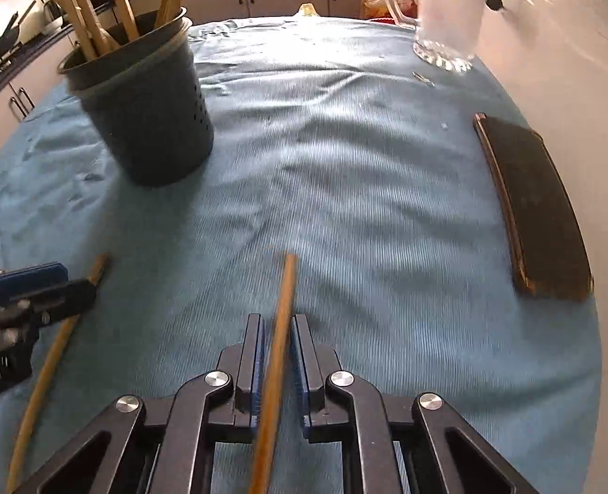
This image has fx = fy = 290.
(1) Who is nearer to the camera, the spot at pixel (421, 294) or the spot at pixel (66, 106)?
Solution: In this photo, of the spot at pixel (421, 294) and the spot at pixel (66, 106), the one closer to the camera is the spot at pixel (421, 294).
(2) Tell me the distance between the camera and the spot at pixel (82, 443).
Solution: The spot at pixel (82, 443) appears at a camera distance of 4.0cm.
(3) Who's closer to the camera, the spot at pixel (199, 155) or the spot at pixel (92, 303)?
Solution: Comparing the spot at pixel (199, 155) and the spot at pixel (92, 303), the smaller distance from the camera belongs to the spot at pixel (92, 303).
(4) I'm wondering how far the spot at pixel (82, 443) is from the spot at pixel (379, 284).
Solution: Straight-line distance, the spot at pixel (379, 284) to the spot at pixel (82, 443): 13.7cm.
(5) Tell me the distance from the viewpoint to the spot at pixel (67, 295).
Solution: The camera sees the spot at pixel (67, 295) at a depth of 11.1cm.
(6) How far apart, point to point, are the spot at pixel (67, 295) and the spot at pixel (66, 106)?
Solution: The direct distance between the spot at pixel (67, 295) and the spot at pixel (66, 106) works out to 34.0cm.
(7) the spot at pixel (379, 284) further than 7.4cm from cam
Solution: yes
